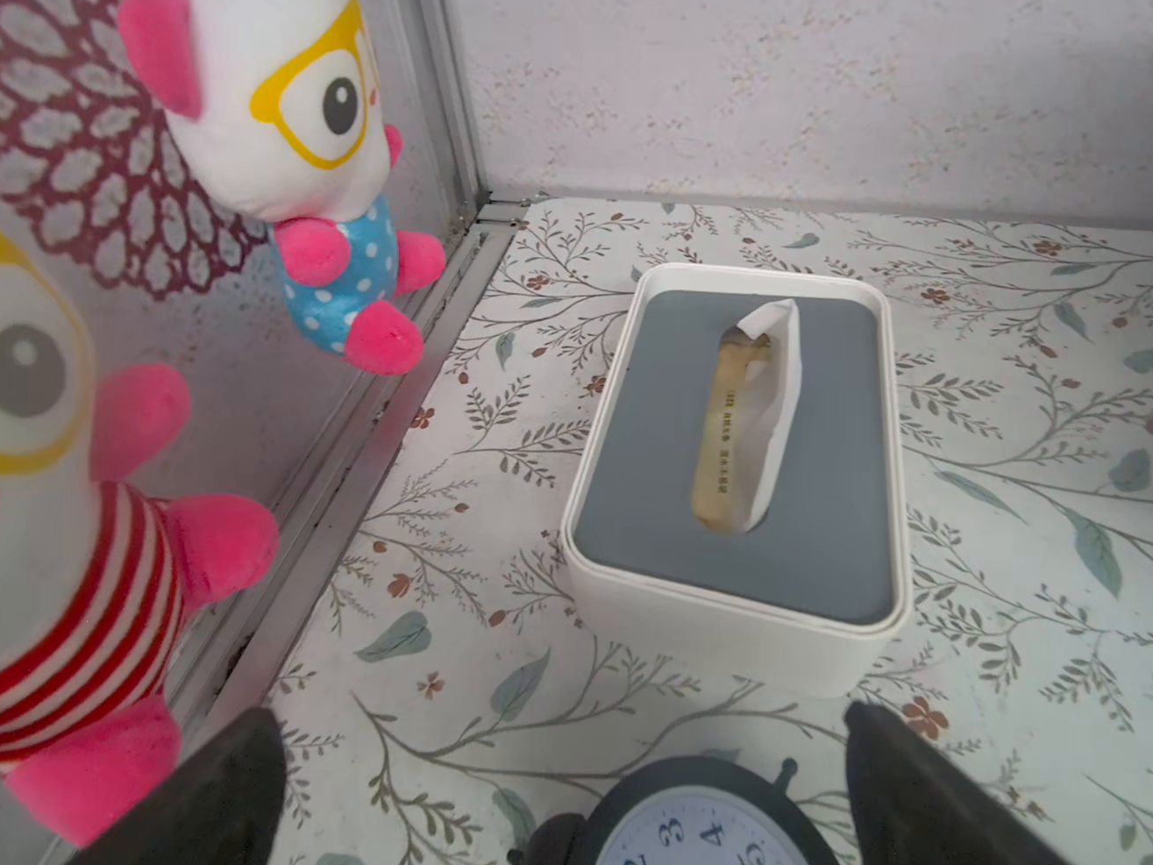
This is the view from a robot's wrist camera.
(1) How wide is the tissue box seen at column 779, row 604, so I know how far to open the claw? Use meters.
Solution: 0.120 m
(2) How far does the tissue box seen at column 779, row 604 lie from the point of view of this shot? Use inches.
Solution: 7.6 in
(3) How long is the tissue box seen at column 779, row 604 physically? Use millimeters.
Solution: 180 mm
